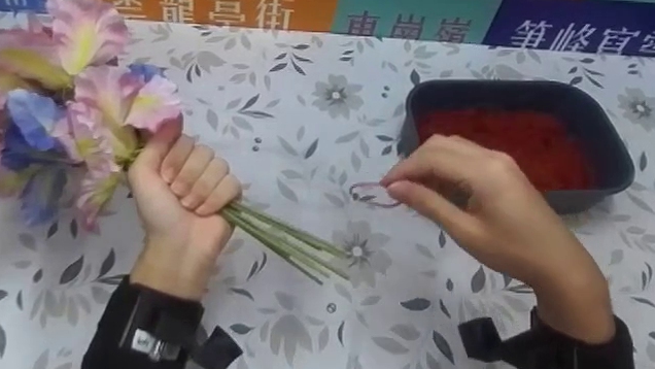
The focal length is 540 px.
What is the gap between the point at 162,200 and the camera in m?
0.40

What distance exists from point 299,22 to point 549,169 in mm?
372

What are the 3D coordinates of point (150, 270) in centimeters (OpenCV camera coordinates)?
(-13.3, 6.5, 40.1)

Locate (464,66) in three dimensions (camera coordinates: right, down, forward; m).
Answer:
(0.191, -0.167, 0.785)

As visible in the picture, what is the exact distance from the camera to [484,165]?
15.31 inches

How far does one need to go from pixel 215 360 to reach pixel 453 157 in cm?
21.8

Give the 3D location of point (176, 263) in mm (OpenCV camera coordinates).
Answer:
(-113, 59, 402)

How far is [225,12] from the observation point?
73.0cm

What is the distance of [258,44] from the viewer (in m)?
0.74

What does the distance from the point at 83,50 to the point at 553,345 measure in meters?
0.41

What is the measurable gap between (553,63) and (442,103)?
0.23 meters

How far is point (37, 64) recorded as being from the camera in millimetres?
407

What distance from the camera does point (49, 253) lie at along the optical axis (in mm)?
530

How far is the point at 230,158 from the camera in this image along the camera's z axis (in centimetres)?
62.9

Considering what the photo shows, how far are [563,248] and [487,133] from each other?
31.8 cm

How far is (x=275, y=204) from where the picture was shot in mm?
605

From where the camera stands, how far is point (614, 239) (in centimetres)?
66.4
